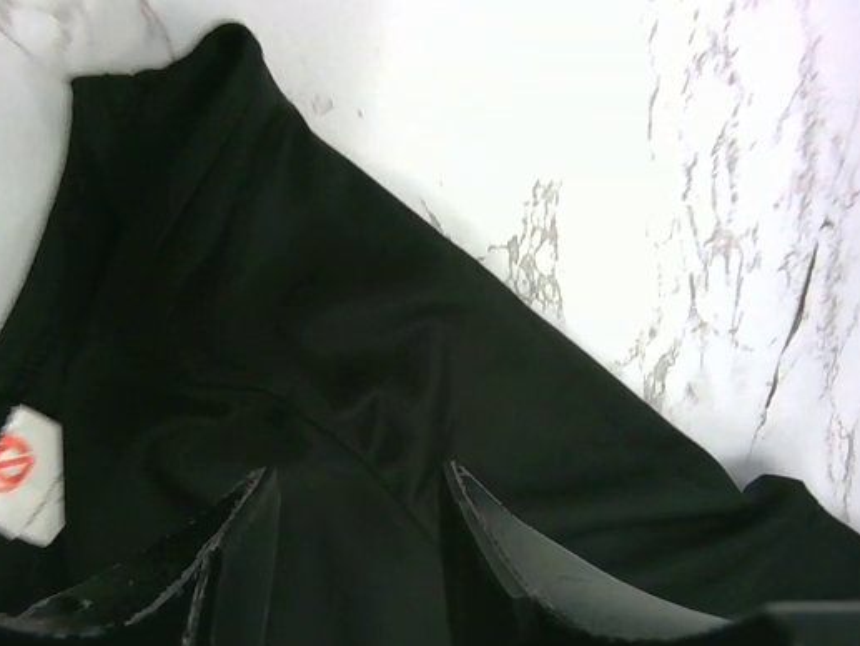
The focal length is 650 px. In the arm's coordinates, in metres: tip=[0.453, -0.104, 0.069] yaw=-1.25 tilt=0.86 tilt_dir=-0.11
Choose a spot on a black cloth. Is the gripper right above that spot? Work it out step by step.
Black cloth: at (237, 308)
Going straight down, the gripper lands at: (280, 444)
Gap right in the picture: about -0.012 m
Gap up in the picture: about 0.040 m
Picture right, in the arm's axes = (cos(yaw), sin(yaw)) = (cos(-1.25), sin(-1.25)) = (0.315, -0.949)
Picture up, in the arm's axes = (-sin(yaw), cos(yaw)) = (0.949, 0.315)
Move = gap right * picture right + gap up * picture up = -0.012 * (0.315, -0.949) + 0.040 * (0.949, 0.315) = (0.034, 0.024) m
Target = tip + move = (0.453, -0.104) + (0.034, 0.024) = (0.487, -0.080) m
Length of the move = sqrt(0.034^2 + 0.024^2) = 0.042 m
Lined up (within 0.02 m)? 0.042 >= 0.02, so no
